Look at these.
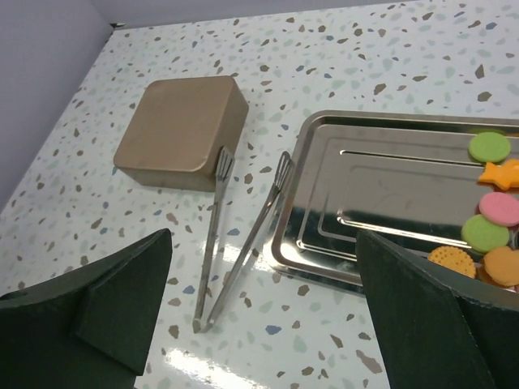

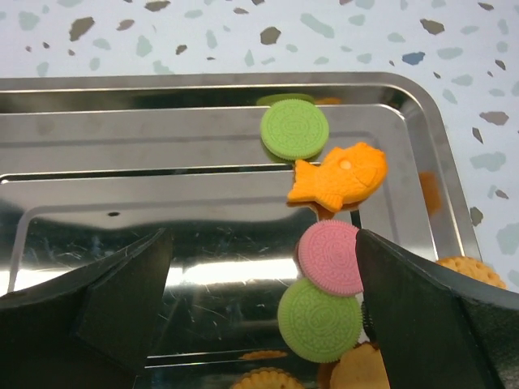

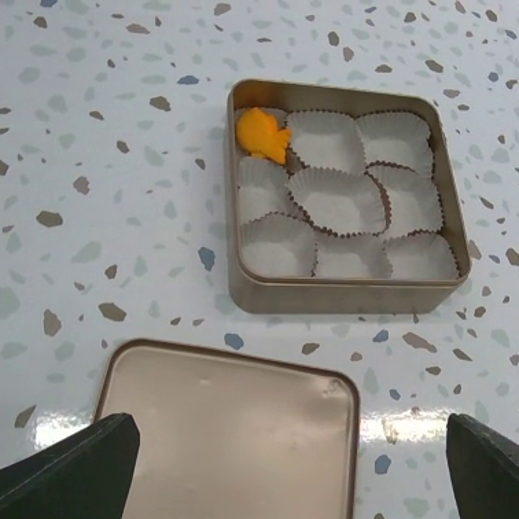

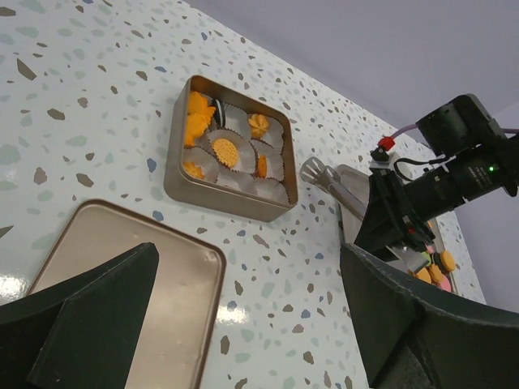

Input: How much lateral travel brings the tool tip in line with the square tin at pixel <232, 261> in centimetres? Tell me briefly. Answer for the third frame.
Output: Just about 5.4 cm left.
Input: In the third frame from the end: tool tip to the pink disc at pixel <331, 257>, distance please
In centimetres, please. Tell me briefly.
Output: 4.5 cm.
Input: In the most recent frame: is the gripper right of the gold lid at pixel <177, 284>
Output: Yes
